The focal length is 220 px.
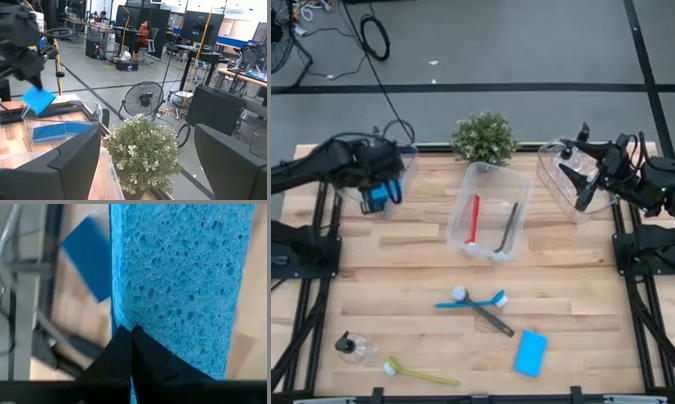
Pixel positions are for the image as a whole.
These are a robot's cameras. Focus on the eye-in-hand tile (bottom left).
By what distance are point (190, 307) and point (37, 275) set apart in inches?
10.80

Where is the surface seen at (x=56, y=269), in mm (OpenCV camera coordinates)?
(-123, -55, 340)

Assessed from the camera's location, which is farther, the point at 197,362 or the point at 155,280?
the point at 197,362

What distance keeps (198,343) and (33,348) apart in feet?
1.133

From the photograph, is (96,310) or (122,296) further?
(96,310)

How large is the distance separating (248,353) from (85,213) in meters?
0.277

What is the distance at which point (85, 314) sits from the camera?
0.349m

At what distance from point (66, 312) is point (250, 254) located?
0.271 metres

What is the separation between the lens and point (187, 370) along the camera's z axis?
0.219 ft

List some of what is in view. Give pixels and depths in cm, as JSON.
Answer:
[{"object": "flat blue sponge", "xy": [181, 278], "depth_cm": 10.9}]

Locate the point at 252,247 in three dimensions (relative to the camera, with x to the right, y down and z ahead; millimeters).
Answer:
(125, -60, 245)

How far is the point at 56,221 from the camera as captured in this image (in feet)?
1.018

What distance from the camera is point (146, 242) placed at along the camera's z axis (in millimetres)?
100

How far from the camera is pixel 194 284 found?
11.2 centimetres

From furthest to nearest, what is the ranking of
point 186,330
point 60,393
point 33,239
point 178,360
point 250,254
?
point 33,239 → point 250,254 → point 186,330 → point 178,360 → point 60,393

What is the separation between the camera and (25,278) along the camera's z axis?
0.308 m

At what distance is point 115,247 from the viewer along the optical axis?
0.103 m

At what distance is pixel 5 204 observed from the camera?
1.404 m
